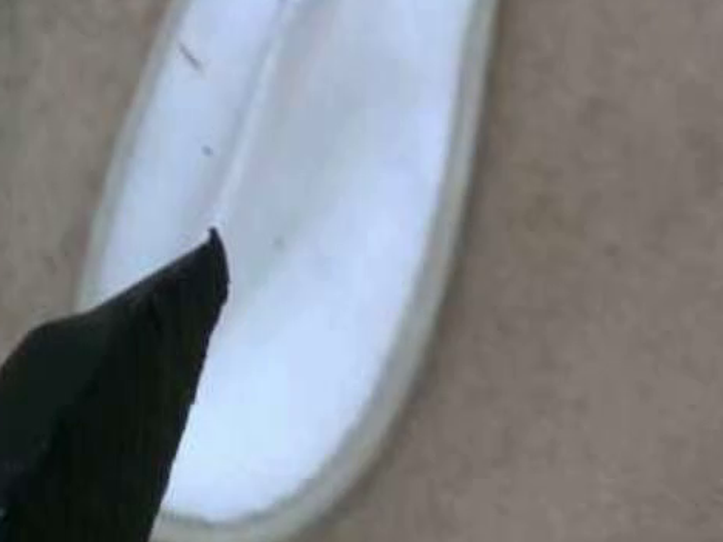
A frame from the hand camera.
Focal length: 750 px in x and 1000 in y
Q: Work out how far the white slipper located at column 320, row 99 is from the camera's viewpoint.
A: 9.6 in.
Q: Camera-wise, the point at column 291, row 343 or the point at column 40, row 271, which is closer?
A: The point at column 291, row 343.
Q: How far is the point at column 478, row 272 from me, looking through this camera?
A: 10.0 in.
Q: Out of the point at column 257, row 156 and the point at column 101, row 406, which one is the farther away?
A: The point at column 257, row 156.
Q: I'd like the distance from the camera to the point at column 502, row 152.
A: 10.0 in.
